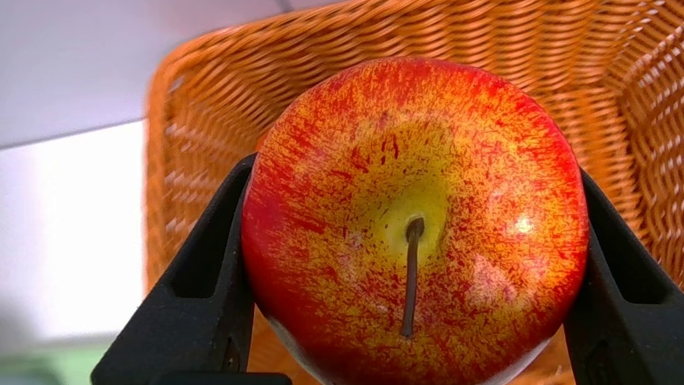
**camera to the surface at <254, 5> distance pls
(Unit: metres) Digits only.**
0.223

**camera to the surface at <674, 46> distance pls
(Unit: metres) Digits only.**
0.204

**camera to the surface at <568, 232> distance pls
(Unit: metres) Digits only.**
0.083

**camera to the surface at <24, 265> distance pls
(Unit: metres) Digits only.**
0.357

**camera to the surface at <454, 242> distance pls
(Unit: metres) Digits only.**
0.080

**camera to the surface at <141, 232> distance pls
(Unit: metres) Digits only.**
0.337

